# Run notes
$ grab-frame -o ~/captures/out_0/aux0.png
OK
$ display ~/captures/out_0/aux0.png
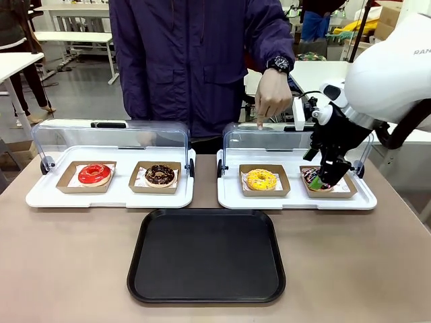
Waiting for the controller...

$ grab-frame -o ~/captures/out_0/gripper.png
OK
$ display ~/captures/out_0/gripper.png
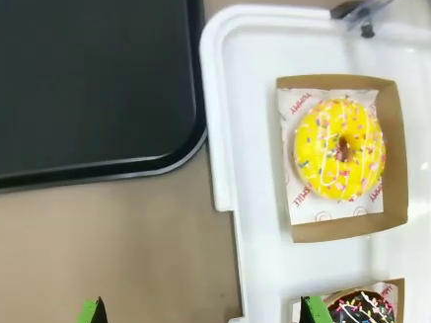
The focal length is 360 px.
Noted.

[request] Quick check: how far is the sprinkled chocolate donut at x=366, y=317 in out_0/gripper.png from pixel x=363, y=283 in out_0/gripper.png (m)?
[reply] 0.05 metres
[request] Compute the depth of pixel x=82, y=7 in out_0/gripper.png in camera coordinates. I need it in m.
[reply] 0.30 metres
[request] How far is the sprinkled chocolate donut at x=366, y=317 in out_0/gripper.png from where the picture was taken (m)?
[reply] 0.29 metres
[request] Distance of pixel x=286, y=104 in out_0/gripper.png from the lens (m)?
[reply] 0.32 metres
